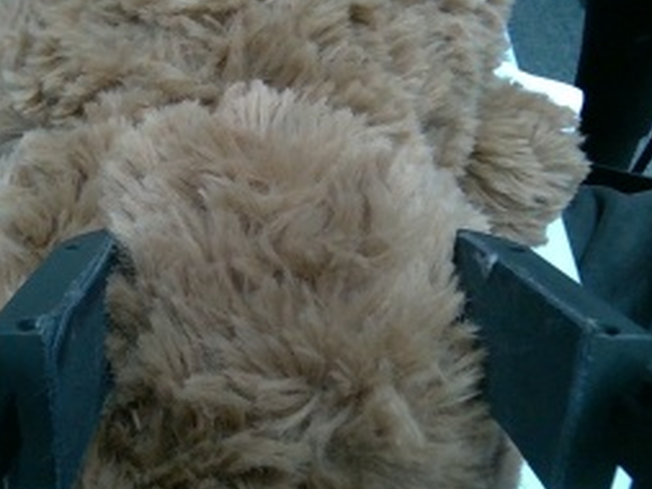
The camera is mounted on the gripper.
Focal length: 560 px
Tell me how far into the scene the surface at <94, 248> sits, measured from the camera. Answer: 8.6 cm
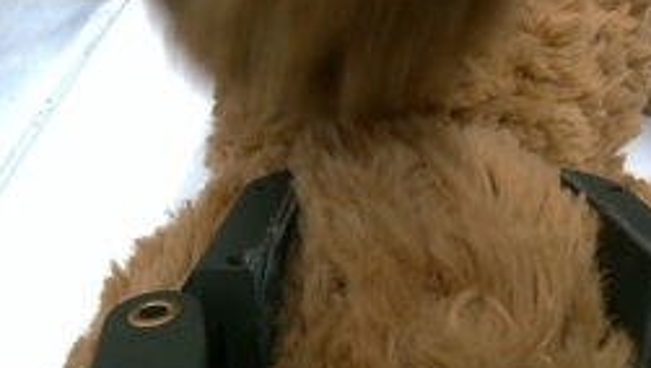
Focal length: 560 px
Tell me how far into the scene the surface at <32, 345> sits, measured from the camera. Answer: 21.8 cm
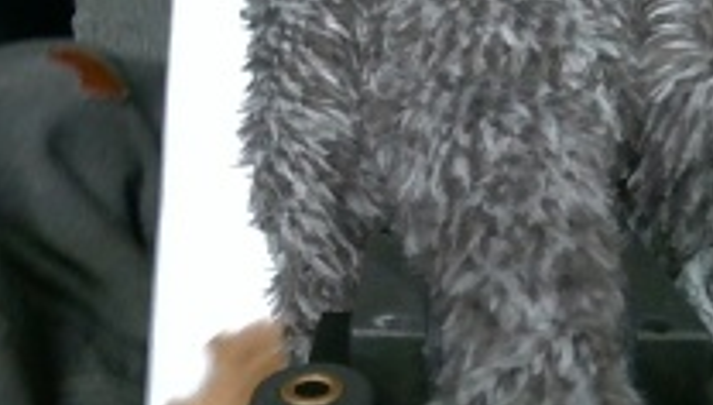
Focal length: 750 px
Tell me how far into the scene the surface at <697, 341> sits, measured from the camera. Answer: 7.4 cm
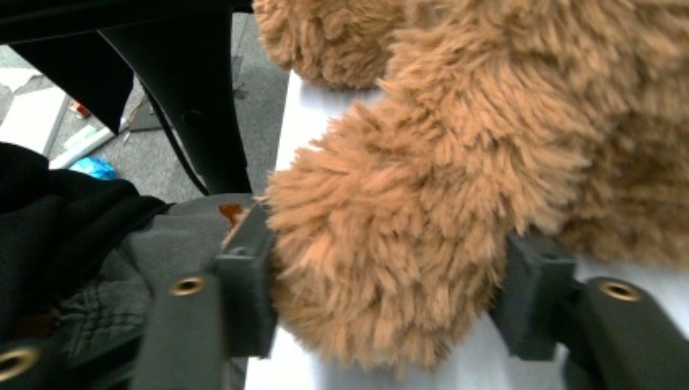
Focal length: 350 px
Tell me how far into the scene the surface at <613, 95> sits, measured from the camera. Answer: 8.5 cm
